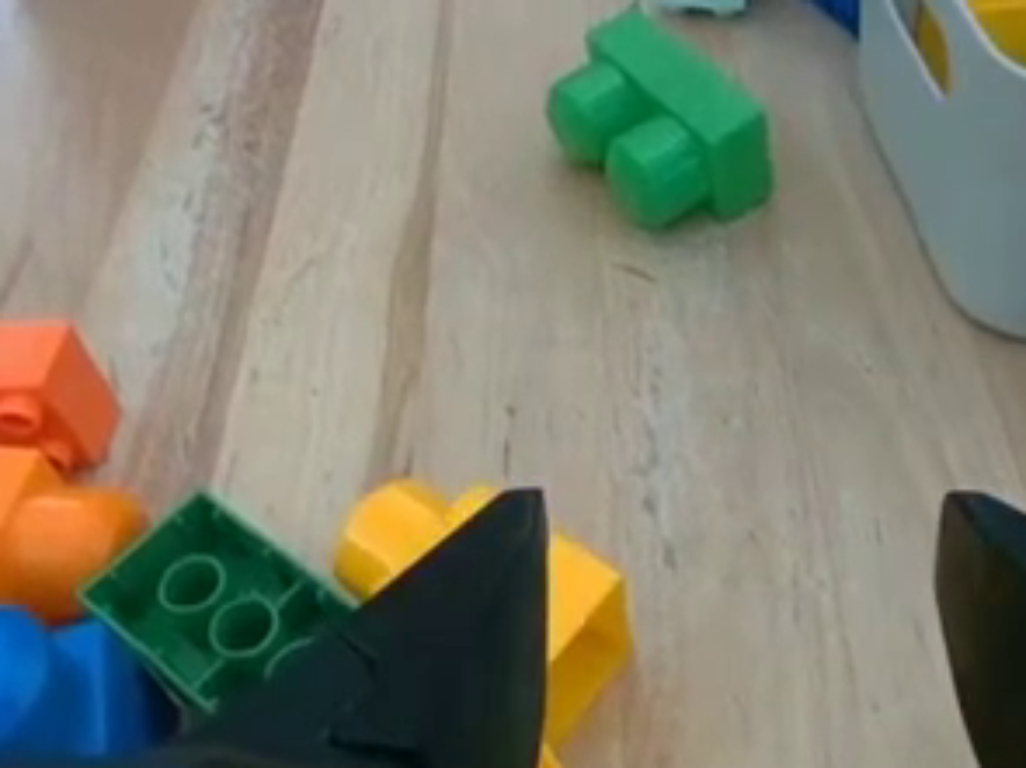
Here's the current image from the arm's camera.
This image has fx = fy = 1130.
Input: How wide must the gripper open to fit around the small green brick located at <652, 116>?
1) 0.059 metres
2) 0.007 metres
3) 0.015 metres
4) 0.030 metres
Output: 1
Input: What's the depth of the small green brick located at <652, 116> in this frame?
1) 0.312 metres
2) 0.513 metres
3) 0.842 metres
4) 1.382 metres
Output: 1
